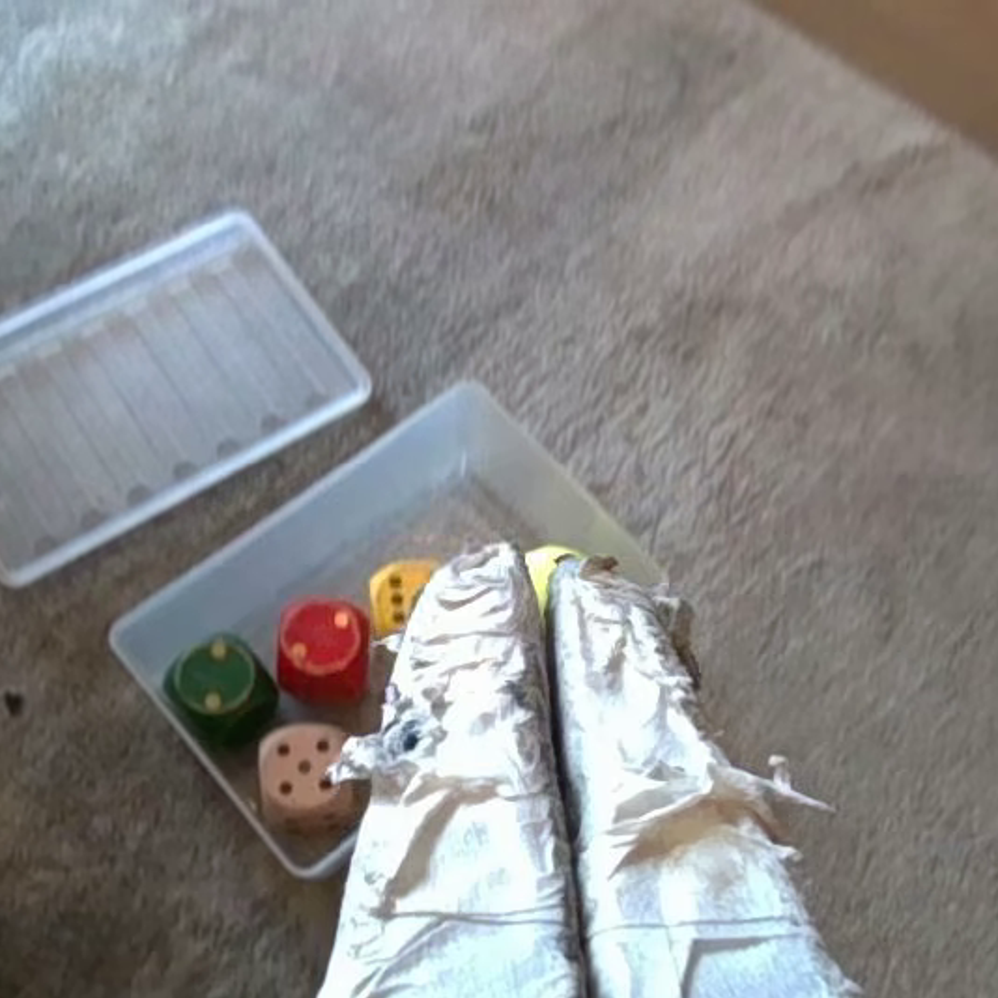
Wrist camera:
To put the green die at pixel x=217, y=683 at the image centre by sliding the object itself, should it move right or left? Right
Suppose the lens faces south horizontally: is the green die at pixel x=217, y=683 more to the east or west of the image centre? East
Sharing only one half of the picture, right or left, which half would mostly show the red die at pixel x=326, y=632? Left
